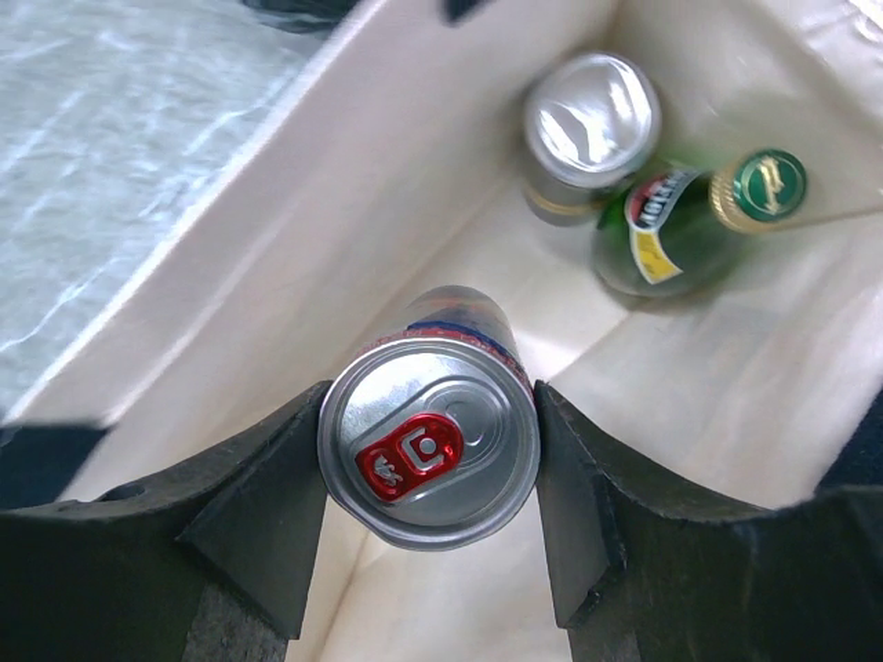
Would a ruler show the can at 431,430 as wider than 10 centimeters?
No
